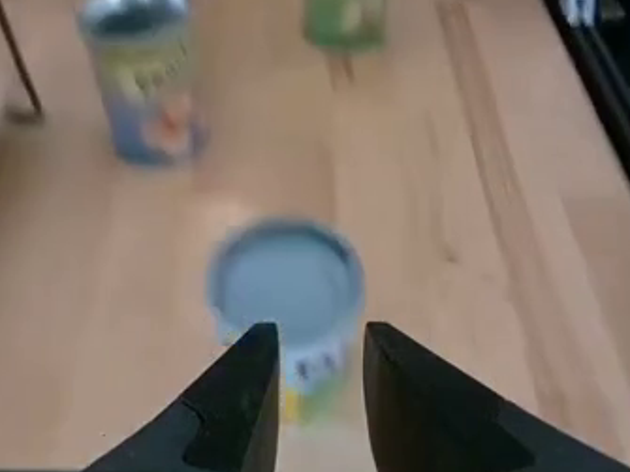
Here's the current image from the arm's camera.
Quick one: depth of pixel [346, 284]? Tell me briefly.

0.246 meters from the camera.

From the camera's point of view, which is nearer: pixel [386, 405] or pixel [149, 34]? Tell me briefly.

The closer one is pixel [386, 405].

Given 0.61 meters, is pixel [382, 294] nearer the camera than that?

Yes

Checking: how far is pixel [557, 324] from pixel [503, 89]? Tell me briefly.

About 0.201 meters apart.

how far apart pixel [38, 318] and pixel [382, 294]
Tell me briefly.

It comes to 0.191 meters.

From the camera, how far is pixel [503, 89]? Tell me briefly.

I'd estimate 0.464 meters.

